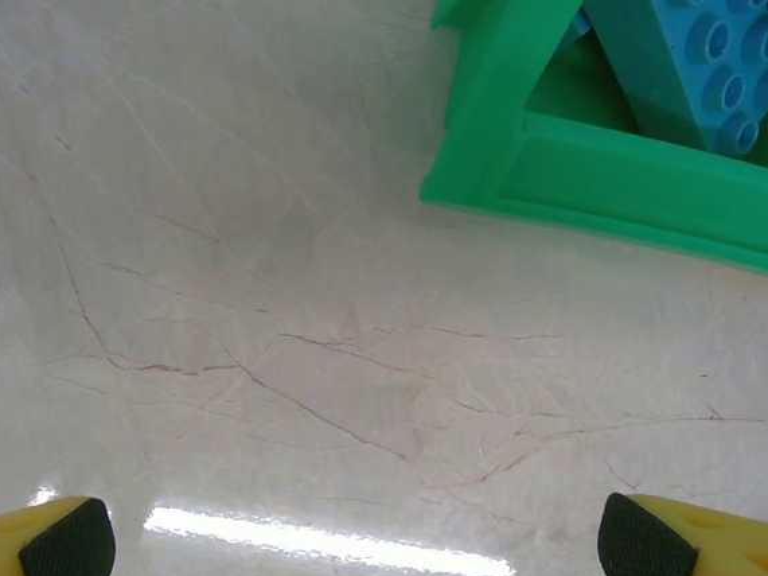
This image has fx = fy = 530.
From the green container near (542, 144), the jaws are off to the left as seen in the photo.
The blue lego near (701, 74) is placed, relative to the green container near (542, 144), to the right in this shot.
Gripper direction (vertical, image) to get closer to the blue lego near (701, 74): up.
The vertical direction in the image that takes the gripper toward the green container near (542, 144) is up.
